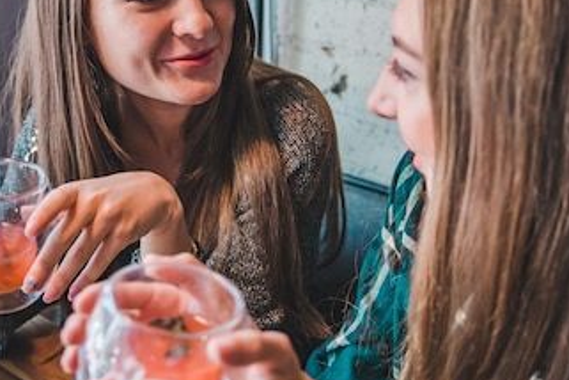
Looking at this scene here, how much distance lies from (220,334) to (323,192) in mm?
808

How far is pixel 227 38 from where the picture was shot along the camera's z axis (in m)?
1.22

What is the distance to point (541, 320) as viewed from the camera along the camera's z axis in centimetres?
79

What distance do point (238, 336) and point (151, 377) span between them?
0.06m

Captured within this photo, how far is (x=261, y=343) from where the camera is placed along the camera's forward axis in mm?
588

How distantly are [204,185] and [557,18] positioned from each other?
28.0 inches

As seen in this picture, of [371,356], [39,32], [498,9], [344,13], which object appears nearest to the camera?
[498,9]

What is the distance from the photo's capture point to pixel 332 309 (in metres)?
1.47

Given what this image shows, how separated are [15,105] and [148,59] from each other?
14.0 inches

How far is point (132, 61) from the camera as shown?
1192 mm

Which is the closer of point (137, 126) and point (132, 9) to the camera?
point (132, 9)

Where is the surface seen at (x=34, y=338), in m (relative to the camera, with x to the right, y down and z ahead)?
(-0.31, 0.18, 1.11)

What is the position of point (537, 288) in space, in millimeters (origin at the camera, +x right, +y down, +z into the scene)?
(209, 81, 771)

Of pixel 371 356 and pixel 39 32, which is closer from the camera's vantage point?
pixel 371 356

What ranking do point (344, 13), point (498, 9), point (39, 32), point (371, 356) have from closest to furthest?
point (498, 9), point (371, 356), point (39, 32), point (344, 13)

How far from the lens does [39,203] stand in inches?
33.0

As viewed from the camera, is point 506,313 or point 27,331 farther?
point 27,331

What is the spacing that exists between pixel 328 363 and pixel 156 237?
0.26 m

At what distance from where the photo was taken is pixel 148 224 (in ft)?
3.37

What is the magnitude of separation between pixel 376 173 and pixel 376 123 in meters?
0.10

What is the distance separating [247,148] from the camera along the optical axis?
1.30m

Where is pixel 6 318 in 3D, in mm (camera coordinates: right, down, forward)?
(-329, 152, 1062)

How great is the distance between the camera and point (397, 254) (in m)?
1.07
